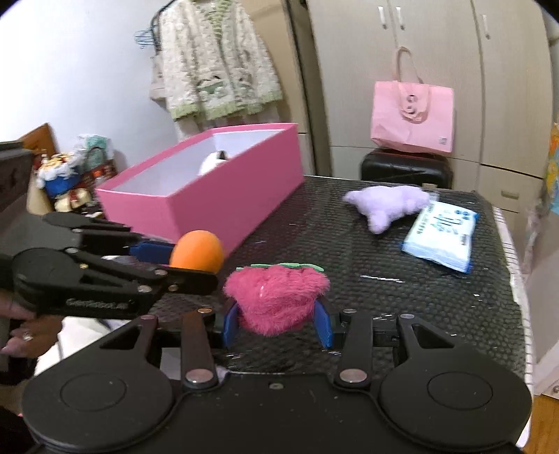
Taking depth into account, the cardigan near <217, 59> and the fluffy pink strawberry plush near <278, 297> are 114.1cm apart.
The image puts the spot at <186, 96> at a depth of 86.9cm.
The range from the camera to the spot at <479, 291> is 20.1cm.
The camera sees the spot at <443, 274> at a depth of 23.1cm.
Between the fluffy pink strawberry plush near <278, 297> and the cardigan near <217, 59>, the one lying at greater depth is the cardigan.
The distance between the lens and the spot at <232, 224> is 31.6cm.
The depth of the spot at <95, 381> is 4.5cm.
